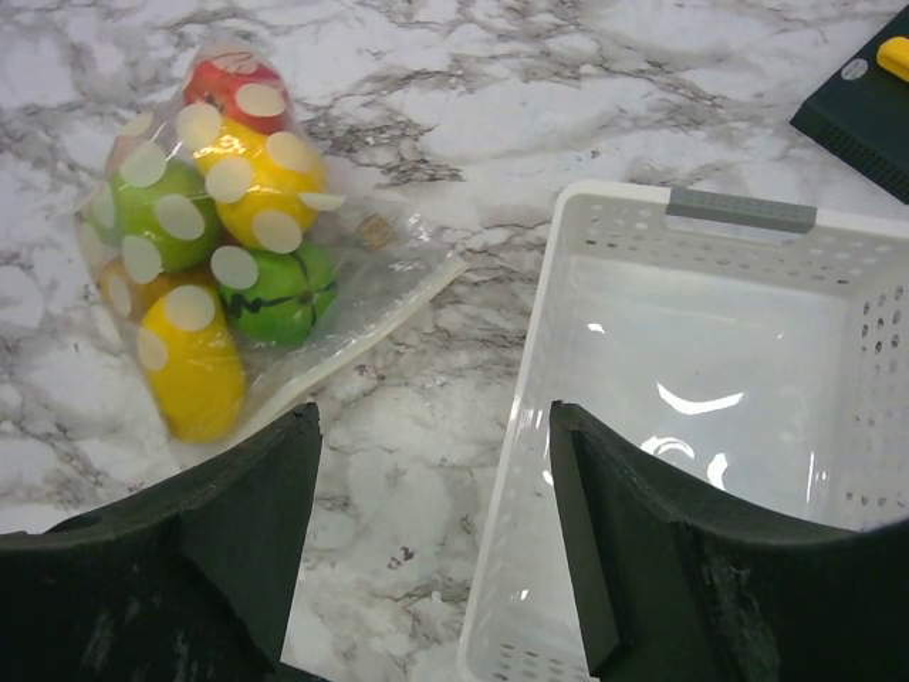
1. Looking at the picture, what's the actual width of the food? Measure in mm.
74 mm.
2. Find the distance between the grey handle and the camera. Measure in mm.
316 mm.
